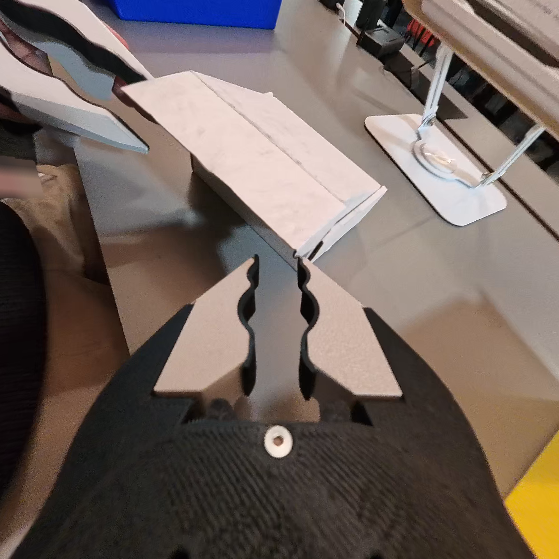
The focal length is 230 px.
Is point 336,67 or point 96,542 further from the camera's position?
point 336,67

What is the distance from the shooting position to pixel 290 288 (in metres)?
0.210

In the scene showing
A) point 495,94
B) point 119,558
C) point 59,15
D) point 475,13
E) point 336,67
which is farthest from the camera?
point 495,94

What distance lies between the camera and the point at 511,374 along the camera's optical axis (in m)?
0.231

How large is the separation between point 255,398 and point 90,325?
17.8cm

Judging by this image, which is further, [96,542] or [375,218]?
[375,218]

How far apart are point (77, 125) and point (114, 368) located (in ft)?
0.626

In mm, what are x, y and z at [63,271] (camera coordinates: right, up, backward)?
(-227, 9, -247)

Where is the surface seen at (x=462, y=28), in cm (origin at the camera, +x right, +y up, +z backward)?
(17.9, 24.5, -22.9)

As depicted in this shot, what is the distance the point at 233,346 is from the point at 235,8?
554 millimetres

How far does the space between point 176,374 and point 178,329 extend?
0.061ft

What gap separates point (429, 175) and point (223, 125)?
32.6 cm

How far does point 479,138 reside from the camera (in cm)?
46.3

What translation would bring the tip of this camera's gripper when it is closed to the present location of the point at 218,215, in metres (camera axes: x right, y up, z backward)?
(-0.058, 0.047, -0.072)

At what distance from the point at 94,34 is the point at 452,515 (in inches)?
10.34

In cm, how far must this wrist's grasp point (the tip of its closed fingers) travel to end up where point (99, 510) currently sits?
12.8

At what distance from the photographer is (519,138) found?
2428 mm

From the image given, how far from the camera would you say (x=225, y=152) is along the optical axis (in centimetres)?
14.5

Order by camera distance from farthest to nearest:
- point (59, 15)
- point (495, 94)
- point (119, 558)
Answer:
1. point (495, 94)
2. point (59, 15)
3. point (119, 558)

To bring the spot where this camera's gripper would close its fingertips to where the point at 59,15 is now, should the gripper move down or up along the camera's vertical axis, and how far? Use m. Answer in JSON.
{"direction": "up", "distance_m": 0.141}

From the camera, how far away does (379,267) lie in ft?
0.813

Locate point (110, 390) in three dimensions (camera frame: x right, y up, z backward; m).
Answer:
(-0.046, -0.030, -0.063)

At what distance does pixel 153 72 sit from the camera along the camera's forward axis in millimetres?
292

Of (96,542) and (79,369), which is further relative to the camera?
(79,369)

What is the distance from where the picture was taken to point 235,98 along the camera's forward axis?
0.176 metres

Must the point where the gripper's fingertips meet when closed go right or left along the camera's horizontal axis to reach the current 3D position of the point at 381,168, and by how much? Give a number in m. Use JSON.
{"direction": "right", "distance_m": 0.143}

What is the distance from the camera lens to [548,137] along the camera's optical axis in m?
1.580
